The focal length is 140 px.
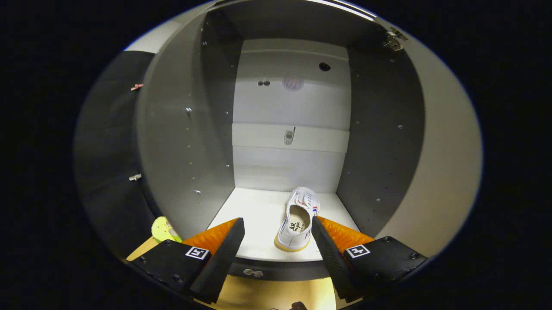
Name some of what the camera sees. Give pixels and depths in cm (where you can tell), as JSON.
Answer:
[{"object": "white sneaker", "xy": [297, 219]}, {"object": "open shoe cabinet", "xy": [388, 128], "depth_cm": 20.0}]

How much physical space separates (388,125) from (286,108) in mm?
269

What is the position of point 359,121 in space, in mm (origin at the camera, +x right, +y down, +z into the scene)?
(209, -117, 314)

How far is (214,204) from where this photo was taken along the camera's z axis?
0.962 ft

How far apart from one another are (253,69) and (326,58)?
231mm

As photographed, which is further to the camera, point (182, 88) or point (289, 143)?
point (289, 143)

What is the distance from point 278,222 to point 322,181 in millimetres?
213

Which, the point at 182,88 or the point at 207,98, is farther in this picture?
the point at 207,98

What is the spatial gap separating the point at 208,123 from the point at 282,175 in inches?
10.74

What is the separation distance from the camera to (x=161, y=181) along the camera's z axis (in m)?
0.13

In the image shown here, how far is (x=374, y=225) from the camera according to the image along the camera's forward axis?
20.5 centimetres

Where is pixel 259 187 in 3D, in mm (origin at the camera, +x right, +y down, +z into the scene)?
(-64, 101, 446)

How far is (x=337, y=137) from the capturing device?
38.0 centimetres

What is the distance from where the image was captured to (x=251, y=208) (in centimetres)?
34.1

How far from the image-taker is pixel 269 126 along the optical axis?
0.38 m

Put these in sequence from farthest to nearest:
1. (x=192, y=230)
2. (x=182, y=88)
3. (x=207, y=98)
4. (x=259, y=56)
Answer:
1. (x=259, y=56)
2. (x=207, y=98)
3. (x=192, y=230)
4. (x=182, y=88)

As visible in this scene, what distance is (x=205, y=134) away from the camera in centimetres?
24.3

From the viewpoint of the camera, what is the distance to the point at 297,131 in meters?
0.38
